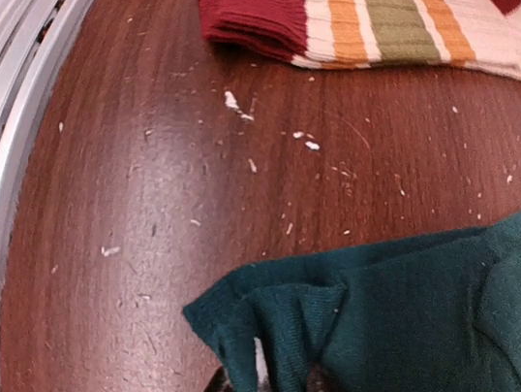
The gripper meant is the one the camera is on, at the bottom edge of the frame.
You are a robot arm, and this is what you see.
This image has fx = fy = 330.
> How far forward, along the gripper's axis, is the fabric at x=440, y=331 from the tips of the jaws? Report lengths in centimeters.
About 0.6 centimeters.
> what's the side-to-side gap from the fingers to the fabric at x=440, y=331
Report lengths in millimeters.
57 millimeters right to line up with the fabric at x=440, y=331.
